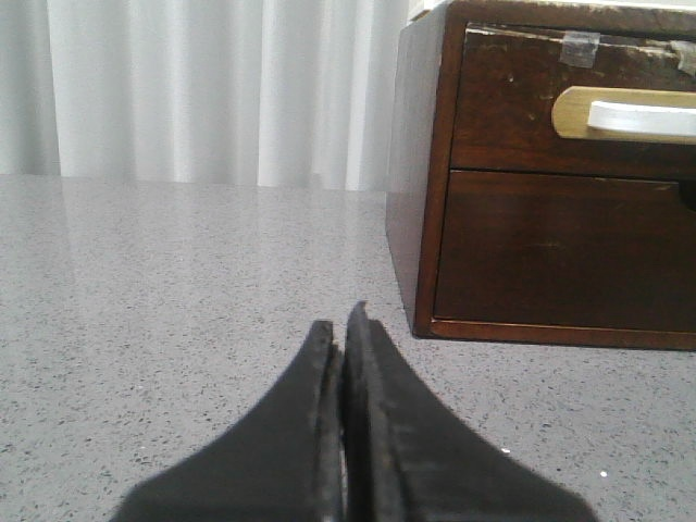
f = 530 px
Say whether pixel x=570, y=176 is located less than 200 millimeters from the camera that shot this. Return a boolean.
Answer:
false
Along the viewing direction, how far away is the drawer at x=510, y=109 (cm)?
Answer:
31.2 centimeters
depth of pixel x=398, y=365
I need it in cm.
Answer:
9.9 centimeters
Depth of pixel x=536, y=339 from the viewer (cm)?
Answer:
35.5 centimeters
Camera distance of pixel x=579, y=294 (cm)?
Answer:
34.7 centimeters
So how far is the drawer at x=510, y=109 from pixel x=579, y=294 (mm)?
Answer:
129 millimeters
